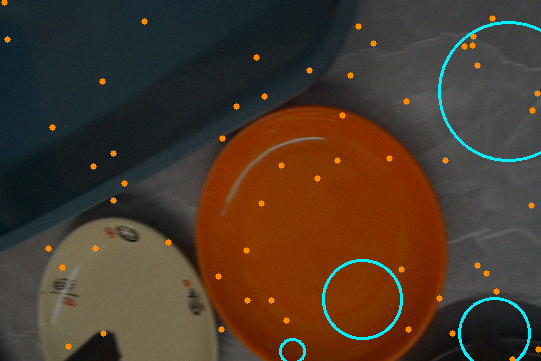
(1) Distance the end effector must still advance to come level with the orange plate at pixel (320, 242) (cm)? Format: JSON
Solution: {"answer_cm": 11.8}
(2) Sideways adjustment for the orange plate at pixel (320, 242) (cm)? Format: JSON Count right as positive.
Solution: {"right_cm": 2.0}
